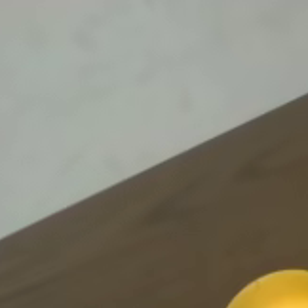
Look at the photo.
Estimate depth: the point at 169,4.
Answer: The point at 169,4 sits about 56.5 centimetres away.
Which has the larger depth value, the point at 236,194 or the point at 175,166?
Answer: I think the point at 175,166.
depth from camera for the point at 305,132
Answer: I'd estimate 52.7 centimetres.
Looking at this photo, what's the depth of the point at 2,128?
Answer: Somewhere near 60.3 centimetres.
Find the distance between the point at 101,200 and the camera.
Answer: That's 60.3 centimetres.
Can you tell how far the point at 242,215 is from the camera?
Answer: 45.9 centimetres.
